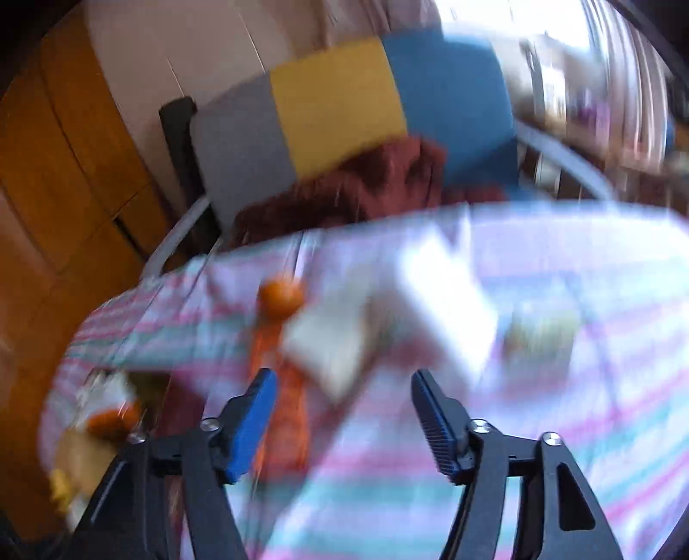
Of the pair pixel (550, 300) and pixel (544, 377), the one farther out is pixel (550, 300).
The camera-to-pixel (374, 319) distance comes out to 18.9 cm.
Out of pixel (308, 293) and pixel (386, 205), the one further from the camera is pixel (386, 205).
